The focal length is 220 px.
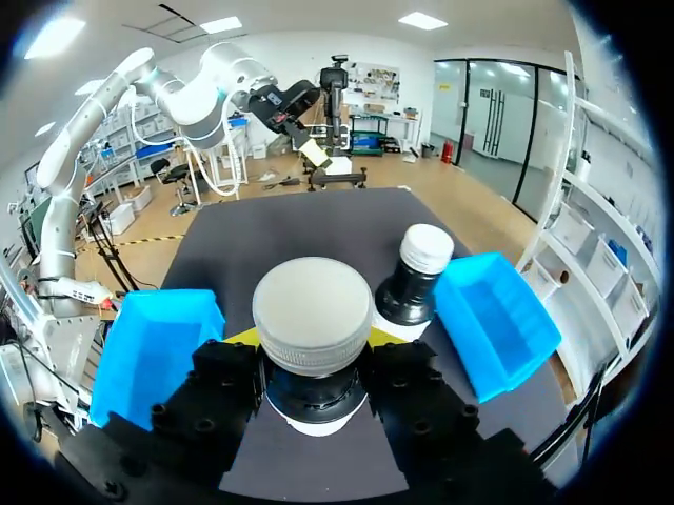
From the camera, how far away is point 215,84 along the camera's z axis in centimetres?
31.7

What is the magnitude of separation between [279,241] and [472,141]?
4.508 meters

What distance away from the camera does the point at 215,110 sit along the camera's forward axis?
1.145ft

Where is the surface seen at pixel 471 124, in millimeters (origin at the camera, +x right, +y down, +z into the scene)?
(2813, -2337, 3113)

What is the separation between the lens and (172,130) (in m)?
2.891

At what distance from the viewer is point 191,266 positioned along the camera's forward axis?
0.409 metres

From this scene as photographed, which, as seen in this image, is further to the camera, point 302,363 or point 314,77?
point 314,77

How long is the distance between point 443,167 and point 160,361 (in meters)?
4.289

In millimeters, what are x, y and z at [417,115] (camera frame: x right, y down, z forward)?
(1994, -2817, 3882)

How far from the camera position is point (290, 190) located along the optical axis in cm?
251.3

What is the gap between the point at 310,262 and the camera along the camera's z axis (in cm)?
8.8

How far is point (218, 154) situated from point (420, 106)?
4.166 metres

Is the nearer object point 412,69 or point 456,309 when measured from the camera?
point 456,309

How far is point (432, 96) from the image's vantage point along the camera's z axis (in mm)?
3696

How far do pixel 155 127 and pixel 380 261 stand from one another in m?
4.455

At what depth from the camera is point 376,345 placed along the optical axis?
89mm

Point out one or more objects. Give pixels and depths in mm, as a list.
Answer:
- white-capped bottle (417, 276): 159 mm
- grey-capped bottle (311, 316): 73 mm
